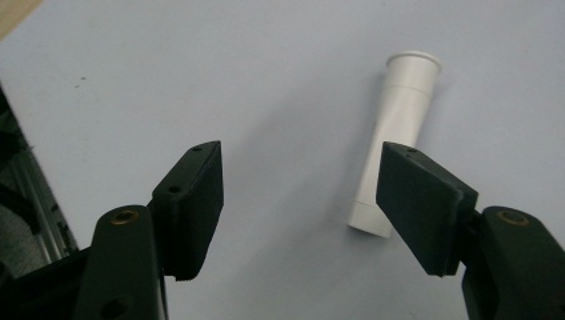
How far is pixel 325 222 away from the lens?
0.16 m

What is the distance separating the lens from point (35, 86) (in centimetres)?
23.5

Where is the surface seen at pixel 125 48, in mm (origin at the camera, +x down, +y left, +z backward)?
(-86, 121, -221)

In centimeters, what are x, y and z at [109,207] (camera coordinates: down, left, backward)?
(3.1, 11.5, -19.2)

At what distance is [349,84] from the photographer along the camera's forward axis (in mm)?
173

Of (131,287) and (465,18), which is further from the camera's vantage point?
(465,18)

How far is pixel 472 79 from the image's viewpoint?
6.15 inches

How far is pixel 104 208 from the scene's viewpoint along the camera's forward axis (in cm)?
19.3

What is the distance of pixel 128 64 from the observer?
0.22 metres

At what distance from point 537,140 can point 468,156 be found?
0.03 m

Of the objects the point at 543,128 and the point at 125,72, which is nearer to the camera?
the point at 543,128

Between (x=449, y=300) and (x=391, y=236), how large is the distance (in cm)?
3.8

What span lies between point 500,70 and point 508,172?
0.06m

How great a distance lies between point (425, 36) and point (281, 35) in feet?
0.29

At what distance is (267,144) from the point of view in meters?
0.18

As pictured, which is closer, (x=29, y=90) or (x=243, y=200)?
(x=243, y=200)

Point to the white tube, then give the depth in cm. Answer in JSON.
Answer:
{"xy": [403, 114], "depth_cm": 14.7}

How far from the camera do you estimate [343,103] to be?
171mm
